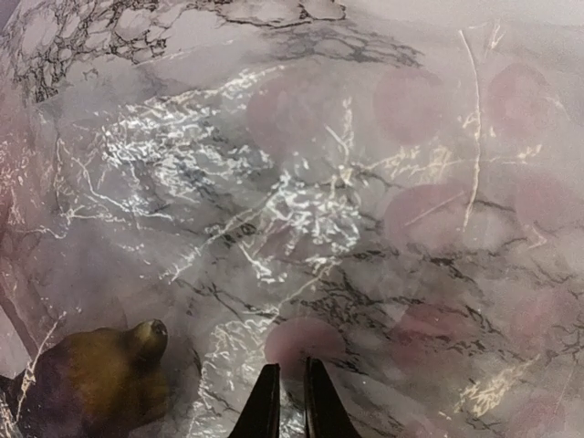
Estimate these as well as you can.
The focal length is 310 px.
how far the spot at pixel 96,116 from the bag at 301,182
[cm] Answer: about 12.4 centimetres
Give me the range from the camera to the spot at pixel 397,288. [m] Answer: about 0.091 metres
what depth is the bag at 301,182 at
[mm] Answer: about 105 millimetres
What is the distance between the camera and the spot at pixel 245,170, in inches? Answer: about 4.4 inches
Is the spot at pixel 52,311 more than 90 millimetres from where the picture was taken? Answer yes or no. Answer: yes
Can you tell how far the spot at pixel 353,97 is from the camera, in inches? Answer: about 4.1 inches
